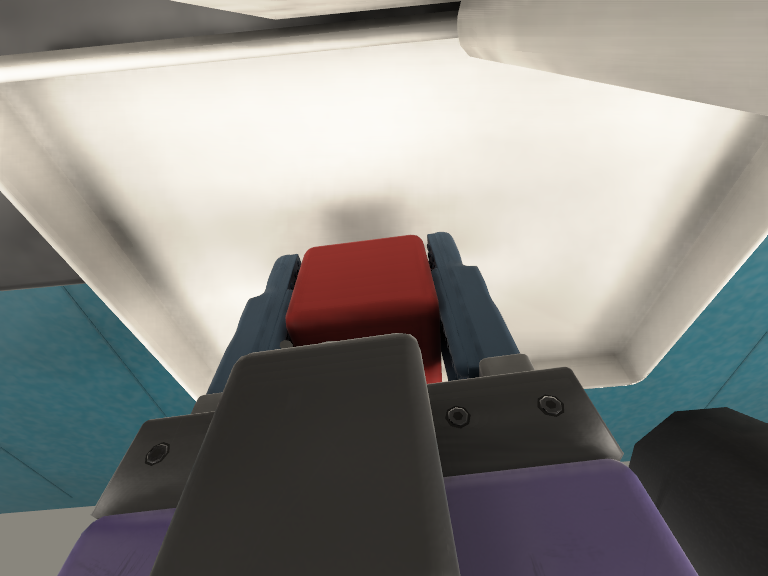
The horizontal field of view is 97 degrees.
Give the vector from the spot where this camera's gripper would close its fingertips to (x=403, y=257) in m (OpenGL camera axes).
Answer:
(0.015, 0.003, 0.028)

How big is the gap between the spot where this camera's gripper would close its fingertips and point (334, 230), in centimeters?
4.5

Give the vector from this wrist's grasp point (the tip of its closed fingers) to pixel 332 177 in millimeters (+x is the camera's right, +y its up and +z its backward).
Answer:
(-18, 46, -12)

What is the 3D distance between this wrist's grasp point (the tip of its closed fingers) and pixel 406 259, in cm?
3.4

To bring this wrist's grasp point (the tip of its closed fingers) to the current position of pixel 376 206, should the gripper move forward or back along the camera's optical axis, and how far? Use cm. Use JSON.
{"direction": "forward", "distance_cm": 2.4}

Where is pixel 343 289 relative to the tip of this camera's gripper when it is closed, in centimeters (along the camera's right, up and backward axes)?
(-0.6, -0.9, 4.0)

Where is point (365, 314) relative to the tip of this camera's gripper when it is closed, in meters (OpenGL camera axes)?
(0.002, -0.017, 0.048)

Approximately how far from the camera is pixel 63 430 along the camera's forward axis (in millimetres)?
1840

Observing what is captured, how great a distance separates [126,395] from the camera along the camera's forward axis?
1.69 meters

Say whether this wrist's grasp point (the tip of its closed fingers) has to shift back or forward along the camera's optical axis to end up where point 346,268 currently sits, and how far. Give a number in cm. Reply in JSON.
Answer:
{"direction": "back", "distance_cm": 2.9}

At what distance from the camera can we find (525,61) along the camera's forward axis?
0.06 m

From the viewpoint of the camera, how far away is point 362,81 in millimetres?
141

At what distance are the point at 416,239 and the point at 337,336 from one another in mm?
54

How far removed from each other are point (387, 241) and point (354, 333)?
46mm

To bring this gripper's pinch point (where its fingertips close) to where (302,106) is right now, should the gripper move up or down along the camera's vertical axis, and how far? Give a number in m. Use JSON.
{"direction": "up", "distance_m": 0.069}

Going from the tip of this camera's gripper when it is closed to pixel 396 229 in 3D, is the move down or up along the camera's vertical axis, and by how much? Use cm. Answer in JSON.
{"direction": "up", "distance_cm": 2.4}

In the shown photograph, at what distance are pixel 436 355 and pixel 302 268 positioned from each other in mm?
61

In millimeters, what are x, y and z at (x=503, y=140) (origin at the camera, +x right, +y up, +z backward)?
(56, 70, -161)

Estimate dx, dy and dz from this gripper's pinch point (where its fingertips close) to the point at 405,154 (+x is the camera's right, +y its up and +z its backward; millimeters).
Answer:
(18, 55, -6)

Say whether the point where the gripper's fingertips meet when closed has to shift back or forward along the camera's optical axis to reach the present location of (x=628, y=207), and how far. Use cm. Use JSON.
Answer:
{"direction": "forward", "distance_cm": 3.3}
